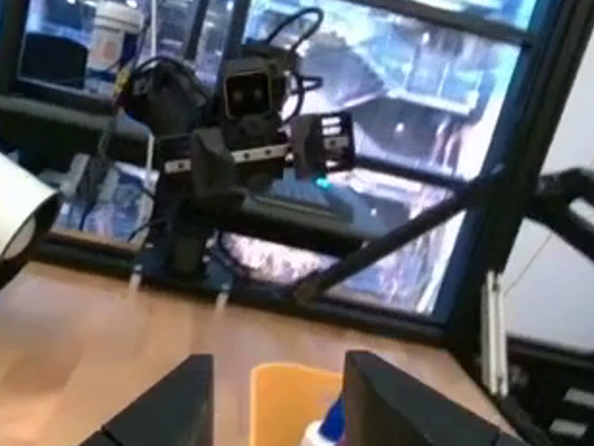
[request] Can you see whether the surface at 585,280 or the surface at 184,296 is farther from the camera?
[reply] Of the two, the surface at 585,280 and the surface at 184,296, the farther is the surface at 585,280.
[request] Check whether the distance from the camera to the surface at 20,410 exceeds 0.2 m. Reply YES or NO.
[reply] YES
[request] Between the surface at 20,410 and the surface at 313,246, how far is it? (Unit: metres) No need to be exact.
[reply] The distance separating the surface at 313,246 and the surface at 20,410 is roughly 0.74 m.
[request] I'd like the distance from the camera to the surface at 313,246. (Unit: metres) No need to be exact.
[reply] From where the picture was taken, the surface at 313,246 is about 1.12 m away.
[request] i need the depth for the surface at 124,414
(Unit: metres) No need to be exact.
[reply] The estimated depth of the surface at 124,414 from the camera is 0.08 m.
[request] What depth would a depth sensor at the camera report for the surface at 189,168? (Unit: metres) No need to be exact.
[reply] By my estimate, the surface at 189,168 is 0.58 m from the camera.
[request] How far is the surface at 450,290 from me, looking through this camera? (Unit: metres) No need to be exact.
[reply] The z-distance from the camera to the surface at 450,290 is 0.84 m.
